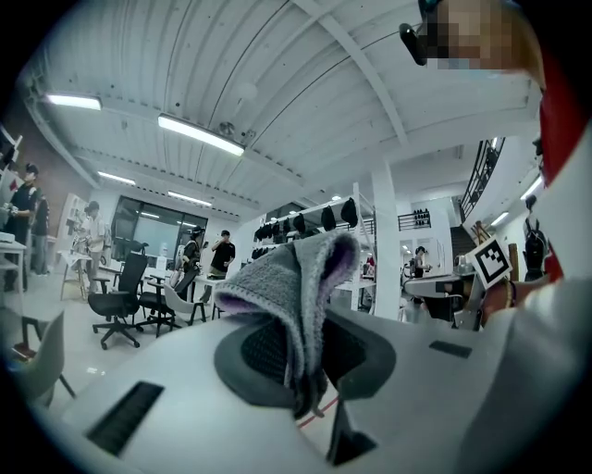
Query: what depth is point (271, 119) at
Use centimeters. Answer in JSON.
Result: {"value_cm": 150.3}
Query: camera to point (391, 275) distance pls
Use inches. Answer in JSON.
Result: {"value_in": 51.4}
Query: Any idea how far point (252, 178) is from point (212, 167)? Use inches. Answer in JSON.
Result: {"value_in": 35.5}
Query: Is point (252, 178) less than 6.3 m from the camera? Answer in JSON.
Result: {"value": true}
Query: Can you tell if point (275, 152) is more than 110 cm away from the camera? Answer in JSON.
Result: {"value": true}
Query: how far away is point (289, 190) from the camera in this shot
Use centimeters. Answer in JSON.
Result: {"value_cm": 325.1}
